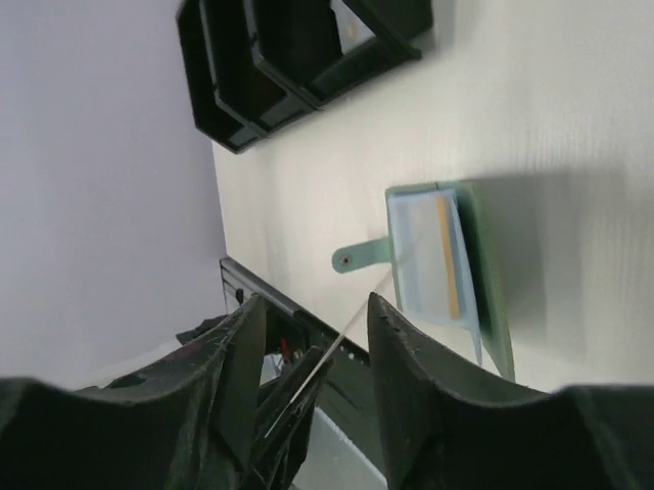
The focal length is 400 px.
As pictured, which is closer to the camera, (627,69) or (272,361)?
(627,69)

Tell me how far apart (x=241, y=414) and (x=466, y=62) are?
0.762 ft

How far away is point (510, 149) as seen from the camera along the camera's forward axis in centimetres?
22.5

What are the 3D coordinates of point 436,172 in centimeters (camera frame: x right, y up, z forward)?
(7.6, 5.3, 27.7)

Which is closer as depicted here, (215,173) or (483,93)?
(483,93)

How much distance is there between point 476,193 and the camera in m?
0.25

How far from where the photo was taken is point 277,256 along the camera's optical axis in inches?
22.56

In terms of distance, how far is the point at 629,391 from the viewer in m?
0.03

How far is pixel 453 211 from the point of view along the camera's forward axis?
0.26 meters

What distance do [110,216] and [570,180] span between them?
763mm

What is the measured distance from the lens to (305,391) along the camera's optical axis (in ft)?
0.58

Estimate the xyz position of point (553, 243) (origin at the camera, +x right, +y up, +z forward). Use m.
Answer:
(0.122, 0.003, 0.214)

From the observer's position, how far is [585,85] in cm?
18.6

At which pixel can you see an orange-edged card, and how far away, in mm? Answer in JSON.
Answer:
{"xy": [447, 255], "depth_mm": 268}

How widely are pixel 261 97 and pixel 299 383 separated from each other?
34.2cm

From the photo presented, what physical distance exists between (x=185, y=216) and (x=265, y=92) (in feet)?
1.50

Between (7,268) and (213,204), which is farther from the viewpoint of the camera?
(213,204)

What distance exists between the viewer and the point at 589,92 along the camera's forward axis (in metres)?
0.18
